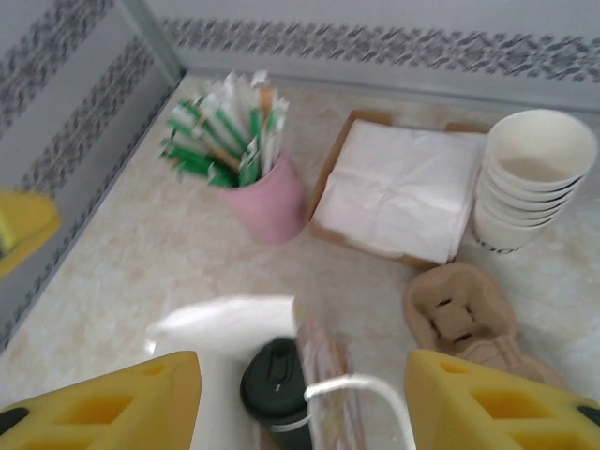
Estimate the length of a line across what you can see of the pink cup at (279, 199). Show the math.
Physical size ~ 9.5 cm
Endpoints: (242, 221), (301, 187)
Size in pixels = sqrt((301 - 242)**2 + (221 - 187)**2) = 68 px
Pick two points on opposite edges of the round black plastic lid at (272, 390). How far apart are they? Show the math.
Physical size ~ 7.1 cm
Endpoints: (270, 343), (274, 422)
Size in pixels = sqrt((274 - 270)**2 + (422 - 343)**2) = 79 px
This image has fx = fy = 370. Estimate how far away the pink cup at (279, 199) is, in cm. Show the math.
Depth = focal length * physical size / size in pixels = 370 * 9.5 / 68 = 51.7 cm
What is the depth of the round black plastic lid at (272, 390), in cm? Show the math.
Depth = focal length * physical size / size in pixels = 370 * 7.1 / 79 = 33.3 cm
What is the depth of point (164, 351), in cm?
26.8
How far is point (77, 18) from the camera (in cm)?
64.7
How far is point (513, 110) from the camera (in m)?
0.592
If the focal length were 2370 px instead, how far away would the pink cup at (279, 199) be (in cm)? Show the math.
Depth = focal length * physical size / size in pixels = 2370 * 9.5 / 68 = 331.1 cm
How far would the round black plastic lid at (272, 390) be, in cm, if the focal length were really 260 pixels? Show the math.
Depth = focal length * physical size / size in pixels = 260 * 7.1 / 79 = 23.4 cm
